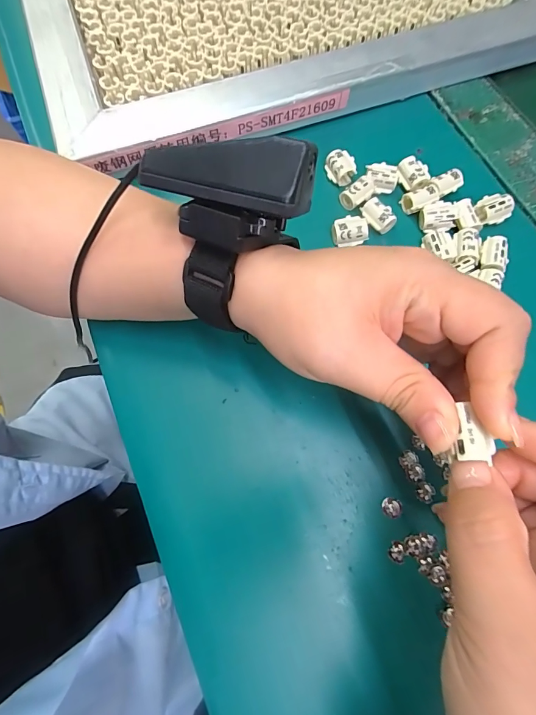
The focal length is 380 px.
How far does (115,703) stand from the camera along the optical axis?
20.3 centimetres

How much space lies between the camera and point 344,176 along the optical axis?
0.272m

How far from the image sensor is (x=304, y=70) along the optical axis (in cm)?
28.0

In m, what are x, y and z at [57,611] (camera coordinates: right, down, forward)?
(-0.106, 0.128, 0.194)

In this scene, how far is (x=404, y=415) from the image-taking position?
0.150 m

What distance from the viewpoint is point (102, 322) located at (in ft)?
0.788

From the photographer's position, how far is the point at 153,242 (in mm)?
186

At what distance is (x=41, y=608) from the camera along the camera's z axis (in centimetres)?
18.8

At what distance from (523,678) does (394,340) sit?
0.344 feet

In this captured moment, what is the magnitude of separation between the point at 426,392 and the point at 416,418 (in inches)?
0.41

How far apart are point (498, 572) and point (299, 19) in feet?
1.258

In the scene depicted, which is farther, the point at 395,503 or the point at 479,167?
the point at 479,167

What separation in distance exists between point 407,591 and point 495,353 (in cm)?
13.8

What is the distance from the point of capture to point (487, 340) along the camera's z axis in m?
0.130

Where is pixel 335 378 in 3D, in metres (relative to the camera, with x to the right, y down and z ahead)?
(0.027, 0.008, 0.154)

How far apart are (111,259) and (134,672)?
0.766 feet

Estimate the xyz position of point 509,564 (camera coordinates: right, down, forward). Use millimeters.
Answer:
(70, 60, 111)

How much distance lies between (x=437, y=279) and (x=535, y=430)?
0.063 metres

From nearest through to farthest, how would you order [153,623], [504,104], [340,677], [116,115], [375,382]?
1. [375,382]
2. [340,677]
3. [153,623]
4. [116,115]
5. [504,104]

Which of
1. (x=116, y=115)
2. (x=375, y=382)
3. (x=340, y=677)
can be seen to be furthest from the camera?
(x=116, y=115)

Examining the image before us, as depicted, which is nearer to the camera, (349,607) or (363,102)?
(349,607)

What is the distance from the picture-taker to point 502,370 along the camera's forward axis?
0.128 metres
